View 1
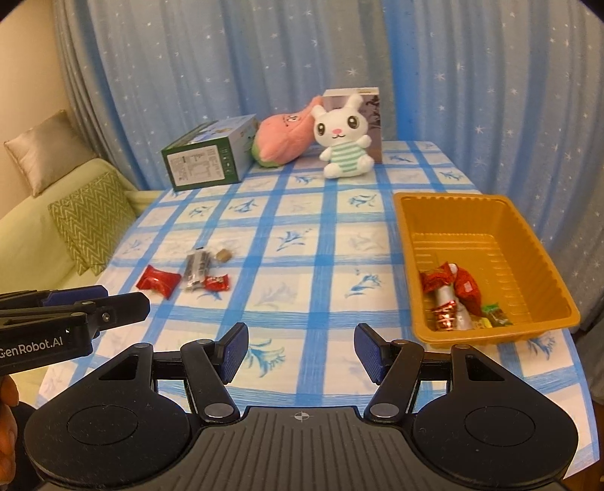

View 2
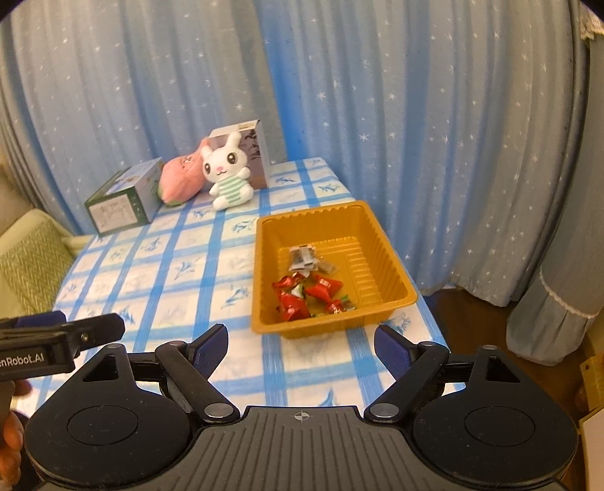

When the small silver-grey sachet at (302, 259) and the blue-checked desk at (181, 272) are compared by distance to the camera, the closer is the small silver-grey sachet.
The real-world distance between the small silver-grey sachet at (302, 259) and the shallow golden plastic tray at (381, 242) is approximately 13.4 centimetres.
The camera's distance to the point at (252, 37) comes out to 66.5 centimetres.
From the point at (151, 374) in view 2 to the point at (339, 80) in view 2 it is 89.9 centimetres.
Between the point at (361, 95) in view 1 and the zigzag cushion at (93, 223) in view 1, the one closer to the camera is the point at (361, 95) in view 1.
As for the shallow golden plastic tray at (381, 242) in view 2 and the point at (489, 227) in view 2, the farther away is the point at (489, 227) in view 2.
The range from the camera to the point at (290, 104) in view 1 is 86.9 centimetres.
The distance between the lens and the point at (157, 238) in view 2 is 66.8 centimetres.
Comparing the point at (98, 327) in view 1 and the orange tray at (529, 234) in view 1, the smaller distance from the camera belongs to the point at (98, 327) in view 1.
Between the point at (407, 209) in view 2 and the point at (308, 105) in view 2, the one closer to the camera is the point at (308, 105) in view 2.
